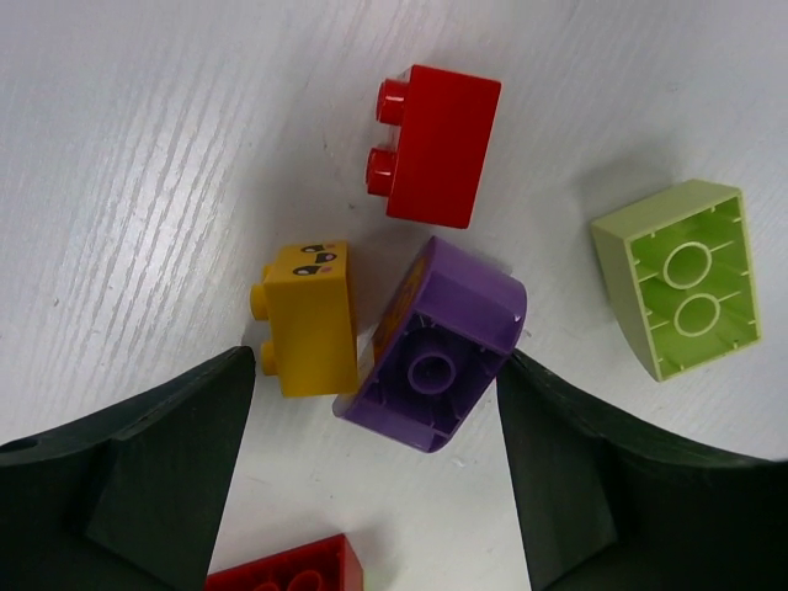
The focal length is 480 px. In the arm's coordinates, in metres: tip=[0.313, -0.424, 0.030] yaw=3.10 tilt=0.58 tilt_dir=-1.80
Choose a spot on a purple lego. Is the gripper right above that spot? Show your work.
Purple lego: at (437, 351)
Where the gripper would land: (371, 357)
Offset right in the image ≈ 0.016 m
Offset up in the image ≈ 0.011 m
Image right, in the arm's axes = (cos(yaw), sin(yaw)) = (cos(3.10), sin(3.10)) = (-0.999, 0.042)
Image up, in the arm's axes = (-sin(yaw), cos(yaw)) = (-0.042, -0.999)
Move = offset right × image right + offset up × image up = 0.016 × (-0.999, 0.042) + 0.011 × (-0.042, -0.999) = (-0.016, -0.010) m
Target = tip + move = (0.313, -0.424) + (-0.016, -0.010) = (0.297, -0.434) m
Distance to move = √((-0.016)² + (-0.010)²) = 0.019 m
Lined up (within 0.02 m)? 0.019 < 0.02, so yes
